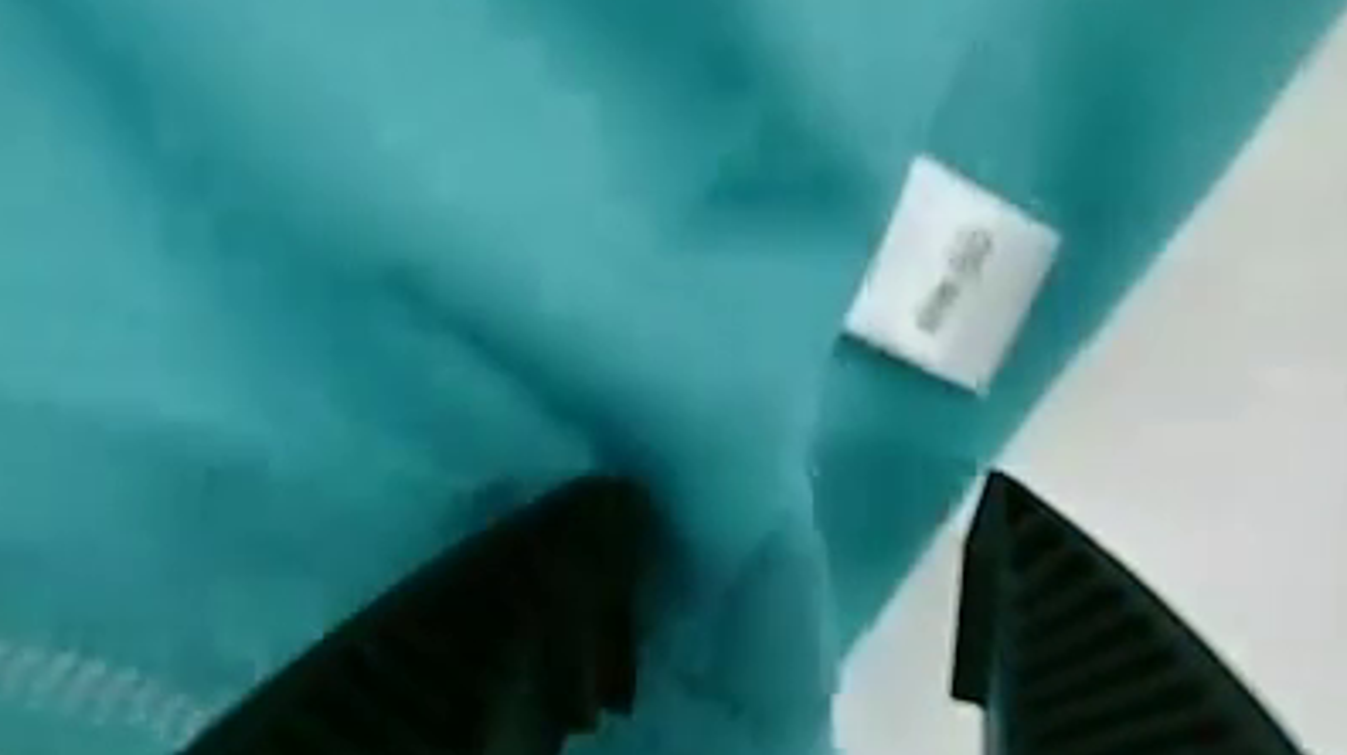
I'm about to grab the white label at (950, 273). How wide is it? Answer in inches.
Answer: 0.6 inches
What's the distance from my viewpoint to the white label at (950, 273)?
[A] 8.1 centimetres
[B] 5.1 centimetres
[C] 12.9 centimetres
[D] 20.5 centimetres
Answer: [C] 12.9 centimetres
